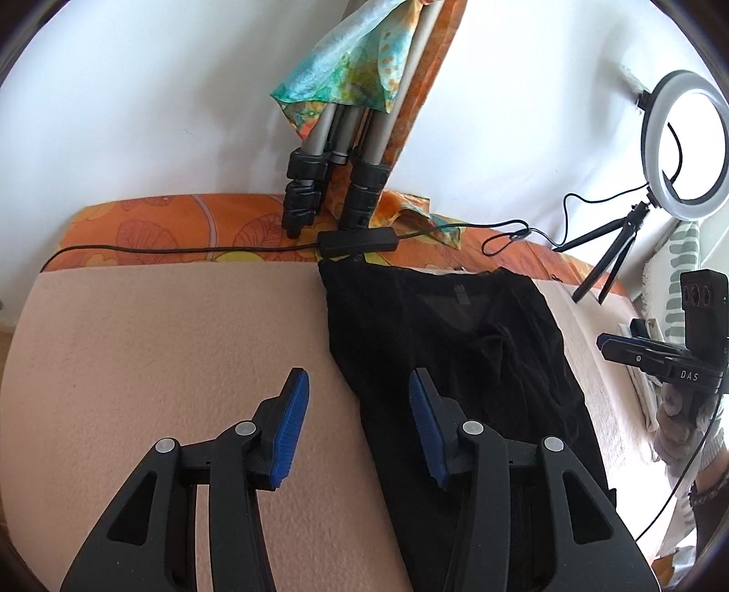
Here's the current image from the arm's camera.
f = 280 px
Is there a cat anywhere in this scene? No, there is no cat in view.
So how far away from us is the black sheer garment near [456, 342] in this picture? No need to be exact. Roughly 7 in from the viewpoint.
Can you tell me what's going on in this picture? A robotic gripper is held over a black garment spread on a pale pinkish surface, with a ring light on a small tripod and a gloved hand holding a black device off to the right.
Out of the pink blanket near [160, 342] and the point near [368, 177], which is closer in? The pink blanket is in front.
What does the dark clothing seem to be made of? Thin, slightly sheer fabric
